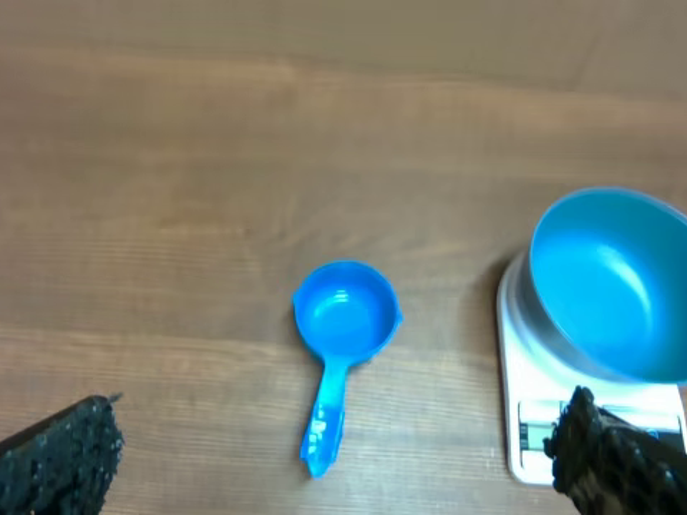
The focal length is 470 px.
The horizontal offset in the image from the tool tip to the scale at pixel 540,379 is 6.6 inches right.
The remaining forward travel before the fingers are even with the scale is 9.6 inches.
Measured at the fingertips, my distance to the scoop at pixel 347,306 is 13.5 inches.
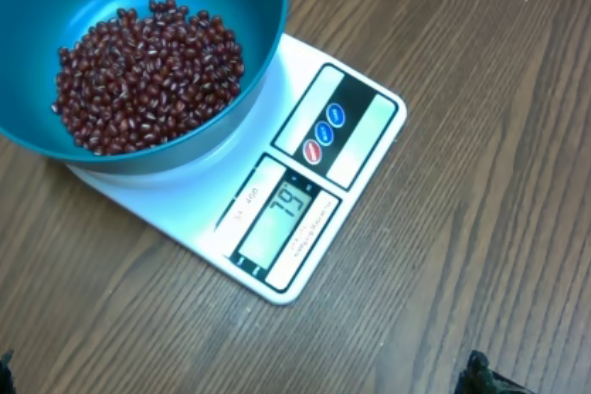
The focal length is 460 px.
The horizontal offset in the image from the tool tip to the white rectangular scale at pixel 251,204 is 0.2 inches right.
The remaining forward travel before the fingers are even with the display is 7.2 inches.
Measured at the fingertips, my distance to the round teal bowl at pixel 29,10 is 10.4 inches.
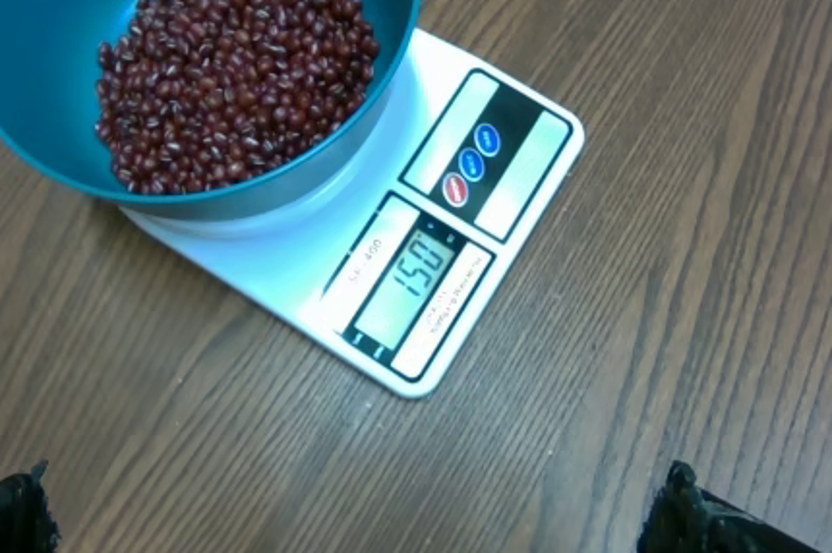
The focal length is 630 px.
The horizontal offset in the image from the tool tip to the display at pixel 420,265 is 1.1 inches right.
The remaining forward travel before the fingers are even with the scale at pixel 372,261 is 7.2 inches.
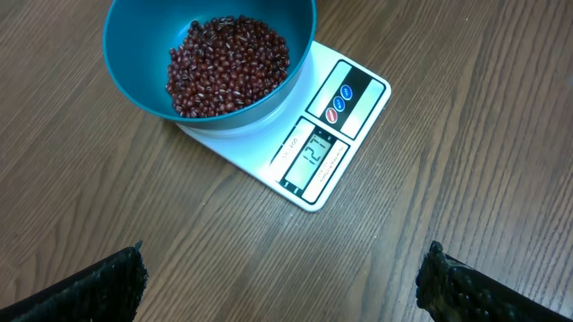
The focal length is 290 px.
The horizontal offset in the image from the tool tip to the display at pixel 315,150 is 1.1 inches right.
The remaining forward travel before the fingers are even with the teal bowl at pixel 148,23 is 8.7 inches.
